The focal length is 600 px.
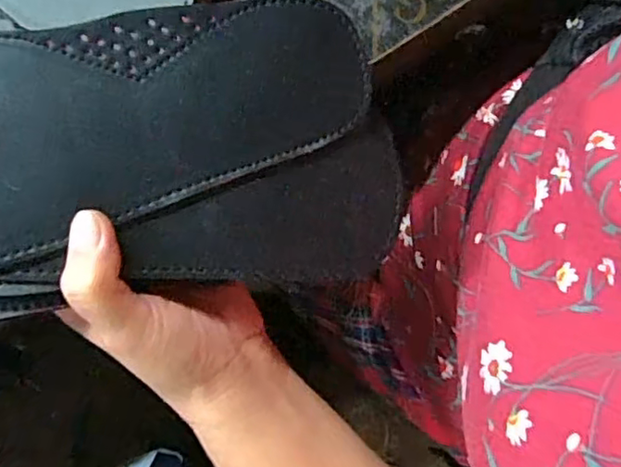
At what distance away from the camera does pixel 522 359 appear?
254mm

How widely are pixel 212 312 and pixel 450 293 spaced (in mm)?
170

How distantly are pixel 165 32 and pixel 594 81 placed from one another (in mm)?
193

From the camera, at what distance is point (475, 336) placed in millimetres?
282

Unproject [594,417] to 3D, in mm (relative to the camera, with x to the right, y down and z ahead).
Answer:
(94, 59, 220)

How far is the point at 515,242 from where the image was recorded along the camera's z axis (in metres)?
0.294

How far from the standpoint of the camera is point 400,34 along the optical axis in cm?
32.3

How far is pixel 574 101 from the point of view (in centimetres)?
28.3

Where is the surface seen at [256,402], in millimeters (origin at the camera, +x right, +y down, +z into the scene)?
(-25, 73, 282)

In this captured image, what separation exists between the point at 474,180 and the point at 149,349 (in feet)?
0.736

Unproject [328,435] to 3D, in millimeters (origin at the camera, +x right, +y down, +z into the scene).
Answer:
(7, 92, 305)

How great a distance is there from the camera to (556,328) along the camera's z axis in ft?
0.819

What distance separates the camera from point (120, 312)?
0.233 metres

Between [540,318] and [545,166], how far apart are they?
0.075 meters

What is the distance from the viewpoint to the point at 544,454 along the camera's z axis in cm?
22.9

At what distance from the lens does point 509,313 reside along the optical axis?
0.888 feet

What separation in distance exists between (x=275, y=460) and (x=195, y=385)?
5.1 centimetres
